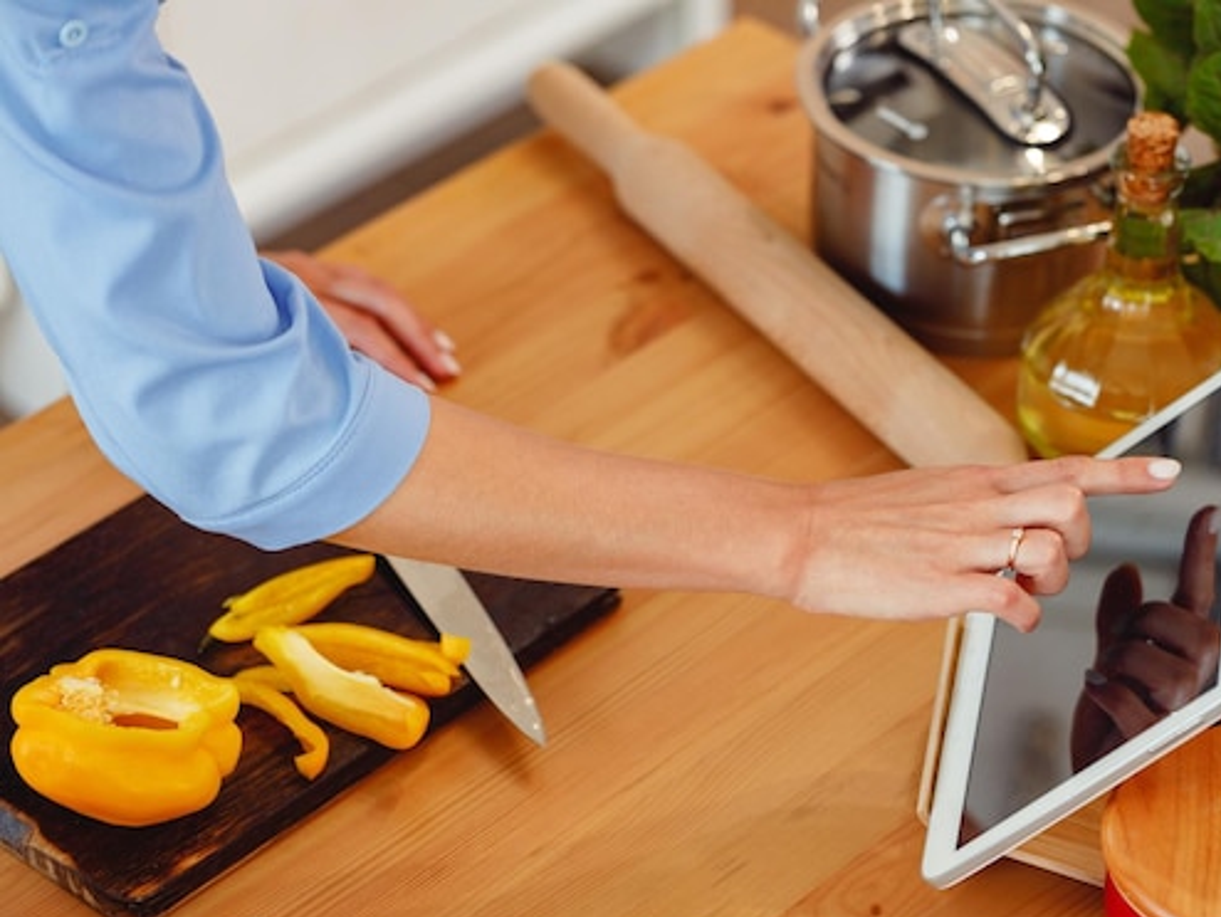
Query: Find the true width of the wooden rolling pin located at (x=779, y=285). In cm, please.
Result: Probably around 4.6 cm.
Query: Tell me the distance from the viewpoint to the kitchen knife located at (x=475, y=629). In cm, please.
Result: Roughly 141.2 cm.
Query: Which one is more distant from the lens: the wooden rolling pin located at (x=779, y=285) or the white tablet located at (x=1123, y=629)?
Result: The wooden rolling pin is farther.
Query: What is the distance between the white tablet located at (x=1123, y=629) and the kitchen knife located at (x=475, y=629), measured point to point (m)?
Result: I get 0.297 m.
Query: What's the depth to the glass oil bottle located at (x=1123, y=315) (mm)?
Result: Roughly 1456 mm.
